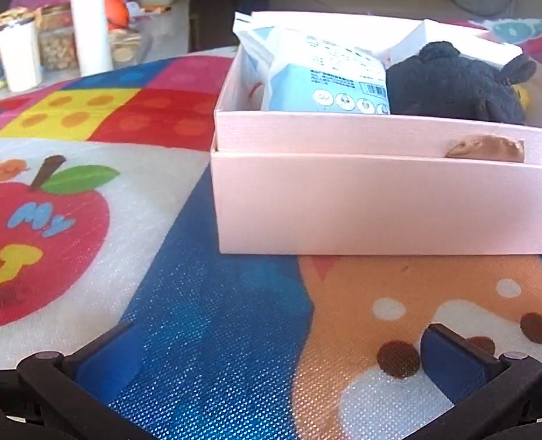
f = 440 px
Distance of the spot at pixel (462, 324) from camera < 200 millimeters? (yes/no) yes
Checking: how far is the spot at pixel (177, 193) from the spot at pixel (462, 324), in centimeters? Around 15.9 centimeters.
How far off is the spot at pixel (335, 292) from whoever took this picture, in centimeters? Looks like 17.7 centimeters.
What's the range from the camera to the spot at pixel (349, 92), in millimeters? 192 millimeters from the camera.
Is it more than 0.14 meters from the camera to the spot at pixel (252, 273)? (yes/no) yes
